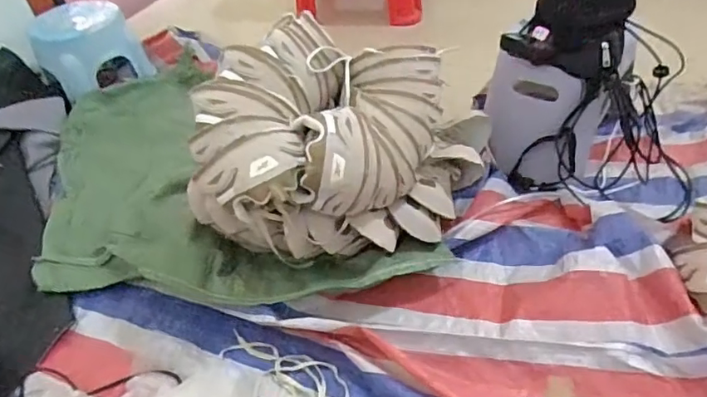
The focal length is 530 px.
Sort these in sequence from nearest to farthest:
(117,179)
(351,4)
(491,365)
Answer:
(491,365) → (117,179) → (351,4)

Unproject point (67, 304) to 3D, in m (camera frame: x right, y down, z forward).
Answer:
(-0.497, 0.184, 0.920)

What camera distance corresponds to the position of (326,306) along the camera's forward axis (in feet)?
2.76

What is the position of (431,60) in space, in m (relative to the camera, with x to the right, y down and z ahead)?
(0.130, -0.230, 0.881)

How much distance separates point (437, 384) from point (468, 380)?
2.05 inches

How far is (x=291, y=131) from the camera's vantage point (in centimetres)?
74.0

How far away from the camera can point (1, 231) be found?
1.11m

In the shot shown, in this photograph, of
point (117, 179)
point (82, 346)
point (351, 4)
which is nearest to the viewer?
point (82, 346)

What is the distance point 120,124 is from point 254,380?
76.4 centimetres

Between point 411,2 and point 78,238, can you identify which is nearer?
point 78,238

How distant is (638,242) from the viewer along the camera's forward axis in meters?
0.84

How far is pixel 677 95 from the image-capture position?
3.837 ft

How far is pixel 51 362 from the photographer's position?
82.2cm

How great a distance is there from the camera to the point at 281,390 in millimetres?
775

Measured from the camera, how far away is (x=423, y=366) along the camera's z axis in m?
0.75

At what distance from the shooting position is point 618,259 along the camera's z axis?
83.1 centimetres

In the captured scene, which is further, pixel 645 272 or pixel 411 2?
pixel 411 2

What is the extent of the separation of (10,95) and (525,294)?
1.43m

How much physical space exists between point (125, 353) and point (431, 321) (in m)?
0.48

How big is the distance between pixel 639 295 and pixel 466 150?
35.2 centimetres

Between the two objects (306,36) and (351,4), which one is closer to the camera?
(306,36)

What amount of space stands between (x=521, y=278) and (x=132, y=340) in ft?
2.09

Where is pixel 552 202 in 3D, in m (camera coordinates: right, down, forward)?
(0.361, 0.007, 0.959)
